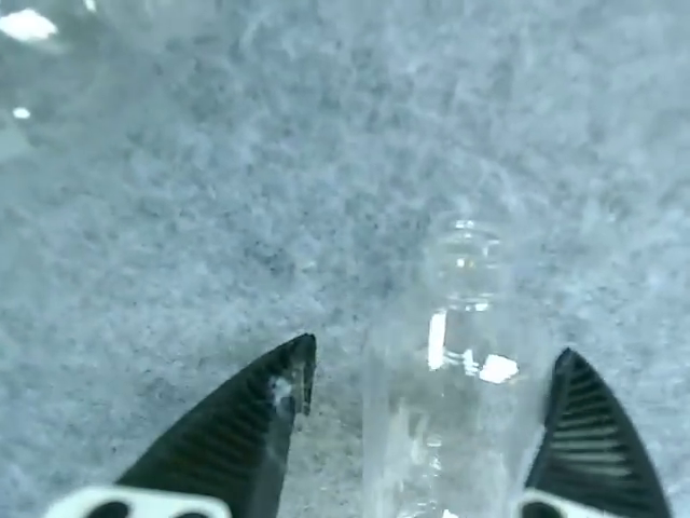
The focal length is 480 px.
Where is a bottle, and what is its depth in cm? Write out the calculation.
Position in the image: (454, 399)
Edges: (364, 366), (529, 366)
Apparent size = 529 - 364 = 165 px
Actual size ≈ 4.2 cm
Depth = focal length × actual size / apparent size = 480 × 4.2 / 165 = 12.2 cm
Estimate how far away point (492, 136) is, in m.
0.107
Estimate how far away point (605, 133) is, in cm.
10.5
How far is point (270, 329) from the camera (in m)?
0.129
